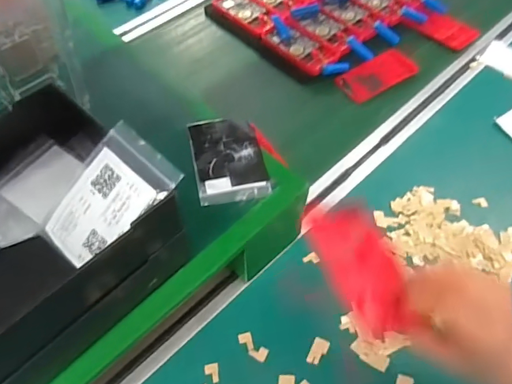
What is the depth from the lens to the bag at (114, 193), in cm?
31.7
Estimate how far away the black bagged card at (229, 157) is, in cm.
46.0
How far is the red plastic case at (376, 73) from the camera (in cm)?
67.6
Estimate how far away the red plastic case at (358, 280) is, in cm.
35.2
